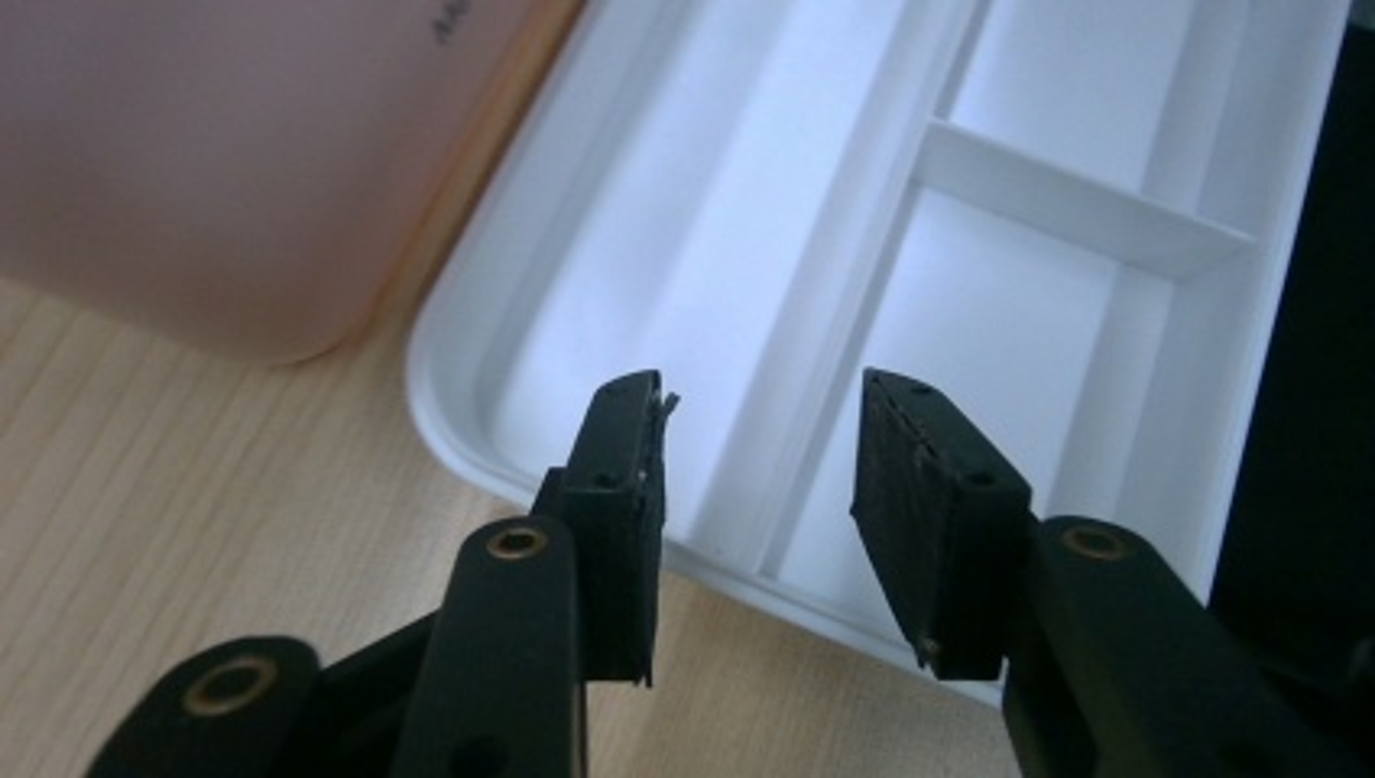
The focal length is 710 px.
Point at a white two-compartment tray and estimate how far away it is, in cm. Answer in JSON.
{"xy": [961, 192], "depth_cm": 17.4}
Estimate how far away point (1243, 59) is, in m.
0.19
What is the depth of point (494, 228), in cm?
15.5
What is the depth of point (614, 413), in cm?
9.1
